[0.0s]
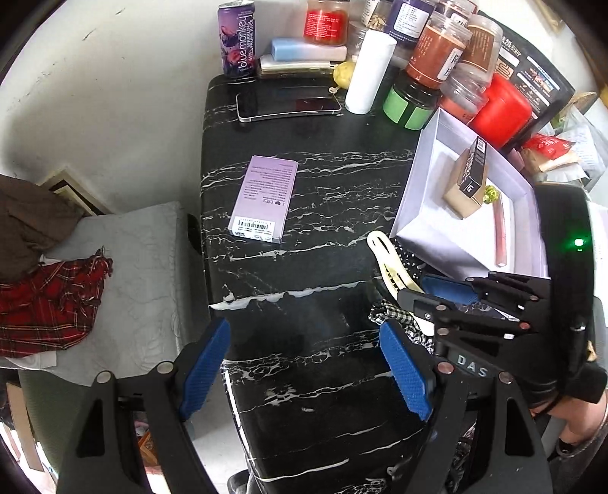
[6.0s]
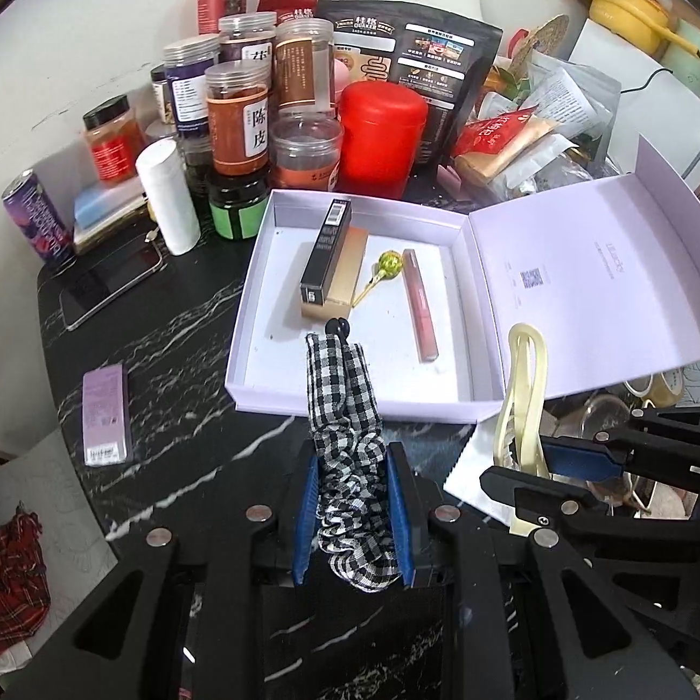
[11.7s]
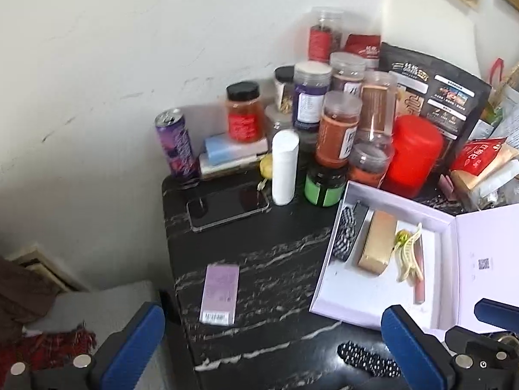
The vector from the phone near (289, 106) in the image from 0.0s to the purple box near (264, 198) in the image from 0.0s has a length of 6.4in.
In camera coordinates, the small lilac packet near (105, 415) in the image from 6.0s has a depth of 9.3in.
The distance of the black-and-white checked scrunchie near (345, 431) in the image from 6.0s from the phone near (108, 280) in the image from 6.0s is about 14.1in.
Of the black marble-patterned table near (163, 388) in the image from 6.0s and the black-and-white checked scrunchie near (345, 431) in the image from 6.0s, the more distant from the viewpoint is the black marble-patterned table.
